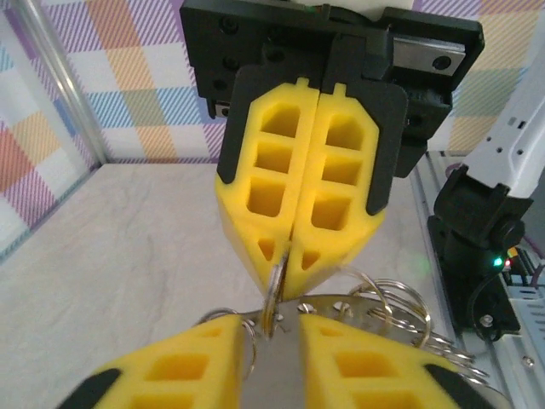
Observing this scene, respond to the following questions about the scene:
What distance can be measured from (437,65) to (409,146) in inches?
1.33

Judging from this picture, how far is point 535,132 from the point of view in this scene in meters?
0.318

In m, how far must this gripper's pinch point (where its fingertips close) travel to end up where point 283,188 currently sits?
0.040

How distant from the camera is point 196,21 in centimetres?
11.1

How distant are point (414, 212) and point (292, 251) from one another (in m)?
0.520

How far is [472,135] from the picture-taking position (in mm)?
652

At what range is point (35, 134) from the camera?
0.690 m

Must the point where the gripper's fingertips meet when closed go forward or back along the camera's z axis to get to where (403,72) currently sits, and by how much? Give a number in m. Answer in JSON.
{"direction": "forward", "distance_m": 0.032}

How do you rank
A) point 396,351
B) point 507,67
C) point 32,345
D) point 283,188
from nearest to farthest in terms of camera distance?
point 396,351 → point 283,188 → point 32,345 → point 507,67

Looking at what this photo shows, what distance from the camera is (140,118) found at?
78.4cm

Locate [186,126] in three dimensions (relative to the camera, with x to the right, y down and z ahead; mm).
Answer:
(-189, -183, 774)

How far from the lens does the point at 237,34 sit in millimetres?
113

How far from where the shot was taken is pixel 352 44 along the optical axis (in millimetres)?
102

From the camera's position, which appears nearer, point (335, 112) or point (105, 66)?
point (335, 112)

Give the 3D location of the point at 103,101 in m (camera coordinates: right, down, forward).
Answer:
(-0.383, -0.242, 0.774)

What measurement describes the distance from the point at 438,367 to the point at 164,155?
33.25 inches

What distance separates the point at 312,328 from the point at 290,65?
7.8 centimetres

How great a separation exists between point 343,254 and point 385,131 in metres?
0.038

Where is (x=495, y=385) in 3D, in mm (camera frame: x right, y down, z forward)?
(236, 187, 343)

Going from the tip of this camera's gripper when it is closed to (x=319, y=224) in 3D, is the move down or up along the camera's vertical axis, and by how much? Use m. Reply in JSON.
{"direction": "up", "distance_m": 0.029}

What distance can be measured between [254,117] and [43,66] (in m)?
0.810

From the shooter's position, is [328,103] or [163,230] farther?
[163,230]

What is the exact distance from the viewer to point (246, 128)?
9.8 centimetres

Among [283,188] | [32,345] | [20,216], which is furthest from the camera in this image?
[20,216]

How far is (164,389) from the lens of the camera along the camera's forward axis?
5.8 cm

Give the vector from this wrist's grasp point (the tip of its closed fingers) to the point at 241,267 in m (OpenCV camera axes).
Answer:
(-0.041, 0.060, 0.417)
